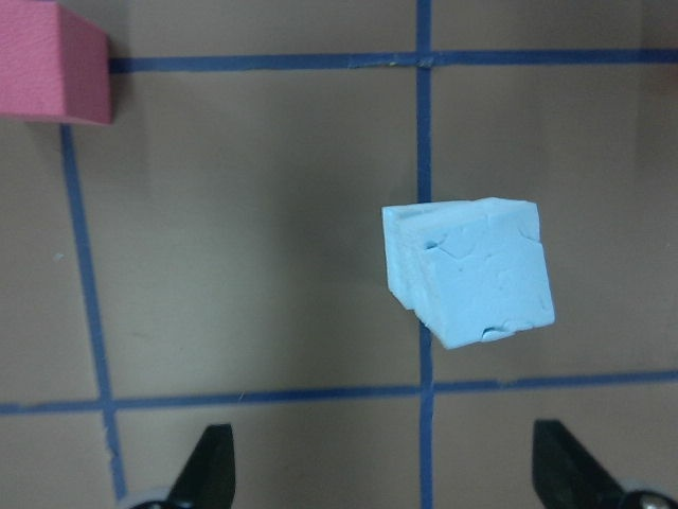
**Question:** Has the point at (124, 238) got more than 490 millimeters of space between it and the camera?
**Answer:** no

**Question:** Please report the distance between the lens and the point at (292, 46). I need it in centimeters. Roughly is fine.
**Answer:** around 33 centimeters

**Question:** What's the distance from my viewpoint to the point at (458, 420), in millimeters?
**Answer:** around 378 millimeters

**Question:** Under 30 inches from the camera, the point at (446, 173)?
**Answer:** yes

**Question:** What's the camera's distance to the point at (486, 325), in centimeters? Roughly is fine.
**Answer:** around 24 centimeters

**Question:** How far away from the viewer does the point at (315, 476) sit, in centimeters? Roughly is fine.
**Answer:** around 38 centimeters

